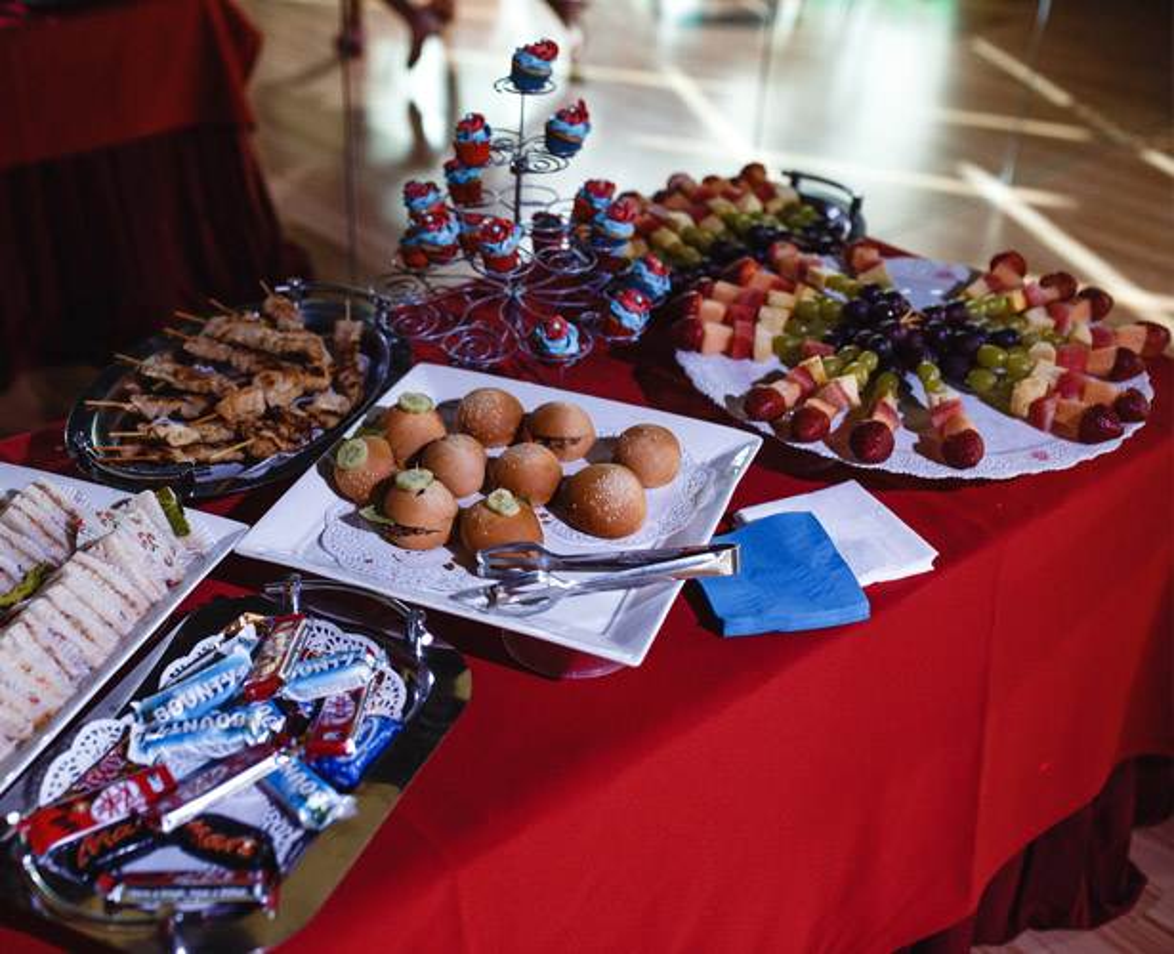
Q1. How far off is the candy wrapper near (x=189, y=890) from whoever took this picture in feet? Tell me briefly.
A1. Close to 3.5 ft.

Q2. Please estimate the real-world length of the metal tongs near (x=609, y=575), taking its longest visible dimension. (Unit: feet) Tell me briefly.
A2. Estimated 0.6 ft.

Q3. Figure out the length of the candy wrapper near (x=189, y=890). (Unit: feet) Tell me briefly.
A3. About 0.3 ft, I think.

